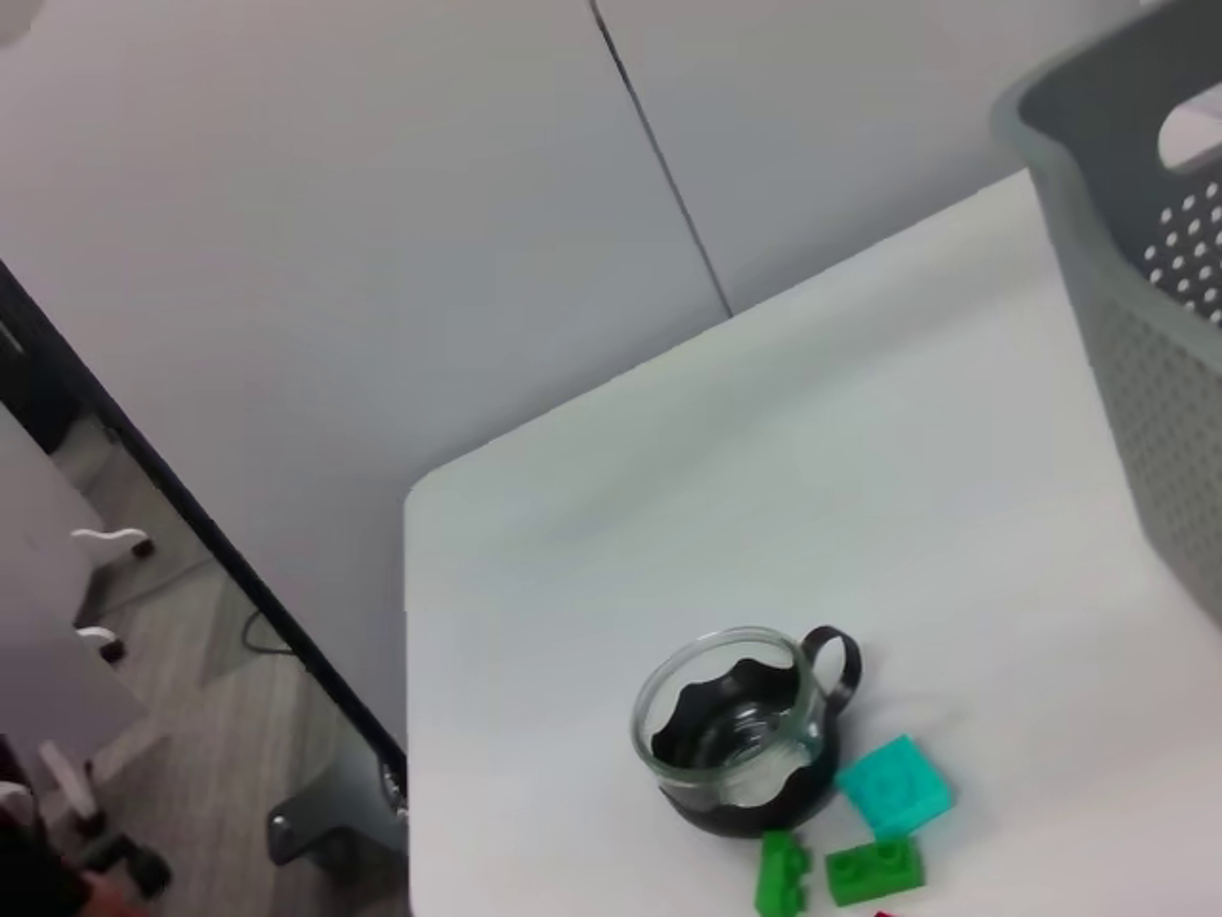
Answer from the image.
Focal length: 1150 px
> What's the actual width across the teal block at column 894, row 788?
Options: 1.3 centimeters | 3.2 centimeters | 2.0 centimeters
3.2 centimeters
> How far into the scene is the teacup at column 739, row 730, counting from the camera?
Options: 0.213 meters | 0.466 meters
0.466 meters
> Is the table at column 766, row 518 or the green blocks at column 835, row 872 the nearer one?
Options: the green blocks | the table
the green blocks
